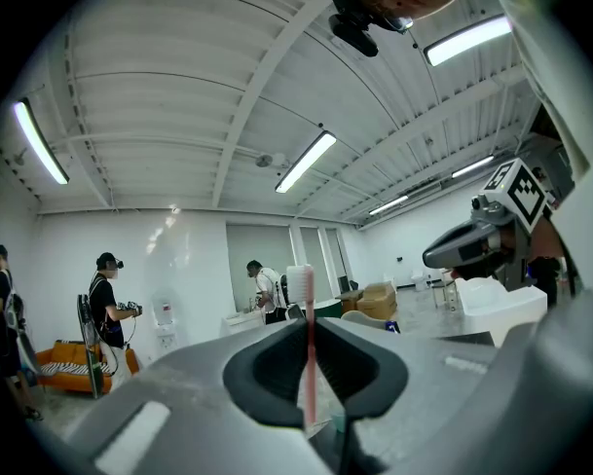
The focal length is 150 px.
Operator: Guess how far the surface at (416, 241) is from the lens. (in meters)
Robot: It's about 3.590 meters away.
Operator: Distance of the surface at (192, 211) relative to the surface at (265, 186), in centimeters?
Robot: My estimate is 141.2 centimeters.
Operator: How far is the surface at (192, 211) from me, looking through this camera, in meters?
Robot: Close to 2.367 meters.
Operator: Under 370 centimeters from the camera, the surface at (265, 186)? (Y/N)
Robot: Y.
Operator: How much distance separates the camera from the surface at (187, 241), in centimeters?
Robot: It's about 217.3 centimeters away.
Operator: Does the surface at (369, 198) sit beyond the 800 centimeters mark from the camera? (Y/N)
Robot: N.
